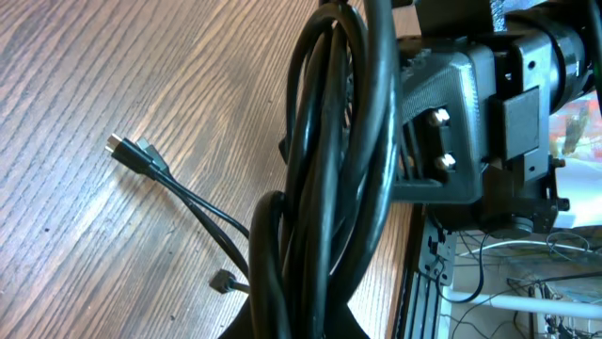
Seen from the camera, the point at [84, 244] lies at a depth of 25 centimeters.
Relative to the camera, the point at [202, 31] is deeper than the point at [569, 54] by 21 centimeters.
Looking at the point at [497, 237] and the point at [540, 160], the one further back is the point at [497, 237].
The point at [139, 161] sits 26 centimeters from the camera.
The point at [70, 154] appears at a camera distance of 26 centimeters.
